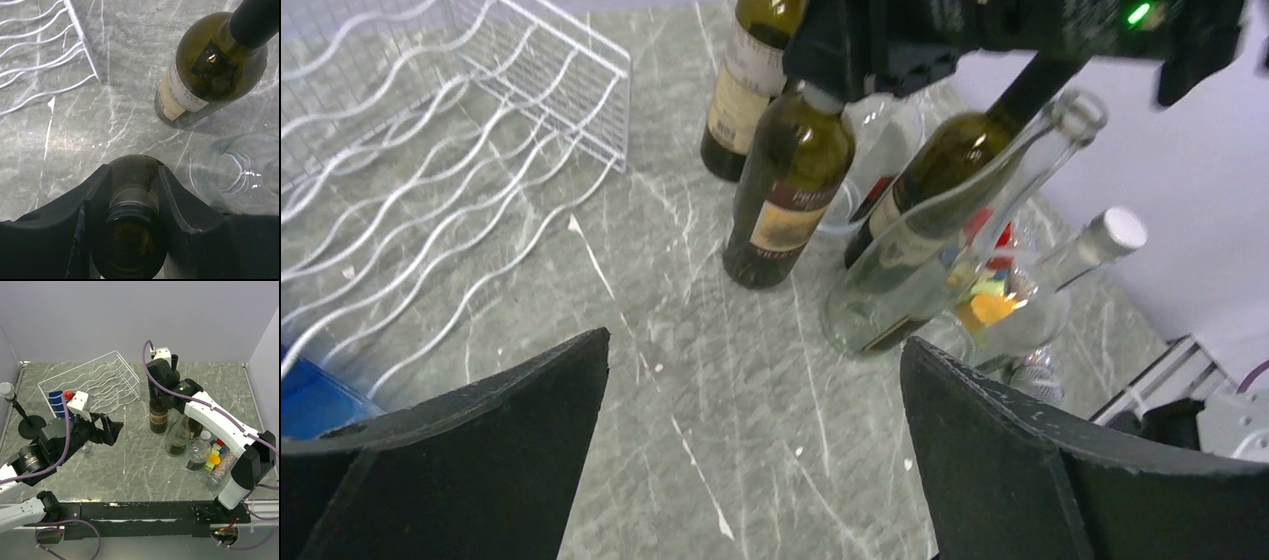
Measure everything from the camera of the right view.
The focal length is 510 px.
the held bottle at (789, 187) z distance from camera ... 35.9cm
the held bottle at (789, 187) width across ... 7.1cm
